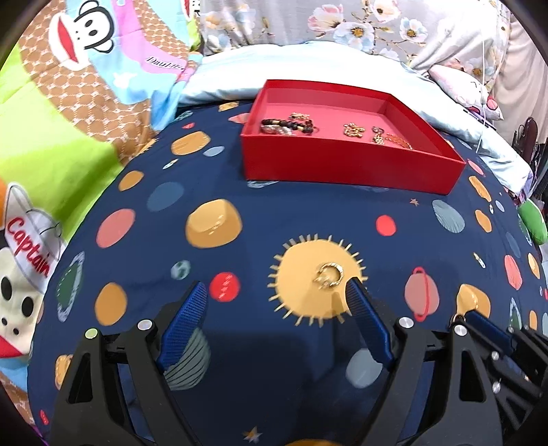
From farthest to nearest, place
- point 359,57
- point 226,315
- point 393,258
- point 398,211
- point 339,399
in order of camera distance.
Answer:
point 359,57
point 398,211
point 393,258
point 226,315
point 339,399

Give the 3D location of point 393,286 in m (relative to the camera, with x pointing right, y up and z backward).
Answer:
(0.087, -0.047, -0.131)

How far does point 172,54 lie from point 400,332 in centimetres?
69.1

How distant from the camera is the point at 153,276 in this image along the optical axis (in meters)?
0.14

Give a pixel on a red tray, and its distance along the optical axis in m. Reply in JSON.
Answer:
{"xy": [343, 165], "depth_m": 0.177}

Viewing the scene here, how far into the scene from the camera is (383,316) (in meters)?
0.07

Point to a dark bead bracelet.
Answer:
(286,124)

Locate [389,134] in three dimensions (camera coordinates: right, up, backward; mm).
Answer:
(183, 139, -276)

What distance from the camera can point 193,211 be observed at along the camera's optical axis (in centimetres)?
17.7

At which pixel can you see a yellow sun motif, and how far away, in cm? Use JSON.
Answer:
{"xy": [308, 281], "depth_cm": 13.7}

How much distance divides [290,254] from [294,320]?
0.05 m

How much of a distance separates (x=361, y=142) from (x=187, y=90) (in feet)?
1.21

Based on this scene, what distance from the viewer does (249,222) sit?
0.17 m

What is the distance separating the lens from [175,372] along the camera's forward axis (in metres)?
0.09

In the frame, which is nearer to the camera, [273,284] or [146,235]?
[273,284]

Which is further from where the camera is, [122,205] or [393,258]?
[122,205]

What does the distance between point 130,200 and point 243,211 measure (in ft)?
0.43

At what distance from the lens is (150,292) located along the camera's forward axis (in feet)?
0.42

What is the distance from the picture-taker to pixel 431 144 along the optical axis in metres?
0.21

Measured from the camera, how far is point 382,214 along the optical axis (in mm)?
173
